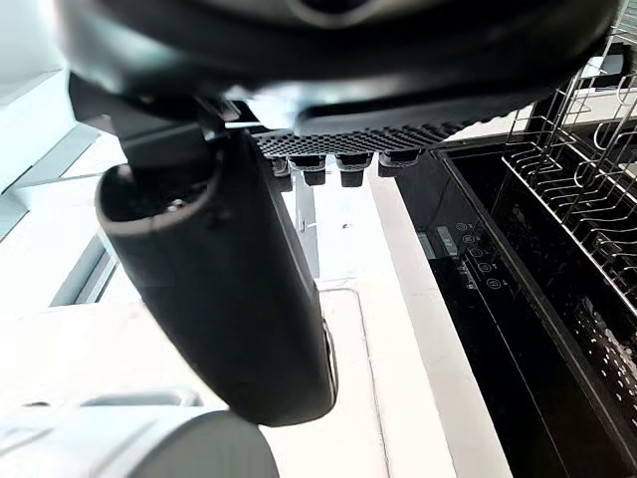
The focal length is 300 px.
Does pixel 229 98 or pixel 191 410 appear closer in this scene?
pixel 229 98

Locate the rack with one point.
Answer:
(587, 189)

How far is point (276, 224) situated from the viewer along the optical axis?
0.061 meters

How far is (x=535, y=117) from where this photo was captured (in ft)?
1.814

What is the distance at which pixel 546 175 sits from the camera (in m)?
0.517

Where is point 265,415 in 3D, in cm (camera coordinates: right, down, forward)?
(-1.5, 4.5, 7.8)

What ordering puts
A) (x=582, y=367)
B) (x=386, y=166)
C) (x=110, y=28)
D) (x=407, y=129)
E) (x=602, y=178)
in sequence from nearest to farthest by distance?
(x=110, y=28) < (x=407, y=129) < (x=386, y=166) < (x=582, y=367) < (x=602, y=178)

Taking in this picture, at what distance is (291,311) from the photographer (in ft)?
0.223

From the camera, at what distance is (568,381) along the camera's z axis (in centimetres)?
29.1

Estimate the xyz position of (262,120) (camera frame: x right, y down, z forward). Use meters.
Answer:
(-0.013, -0.025, 0.061)

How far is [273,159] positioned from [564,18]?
0.266ft

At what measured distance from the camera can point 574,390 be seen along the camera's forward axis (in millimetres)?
285

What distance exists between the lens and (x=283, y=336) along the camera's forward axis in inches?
2.68

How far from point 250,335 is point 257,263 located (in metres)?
0.017

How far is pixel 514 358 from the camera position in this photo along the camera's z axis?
31.0cm

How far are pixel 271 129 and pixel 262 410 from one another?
0.231 feet

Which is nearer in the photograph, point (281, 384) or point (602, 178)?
point (281, 384)
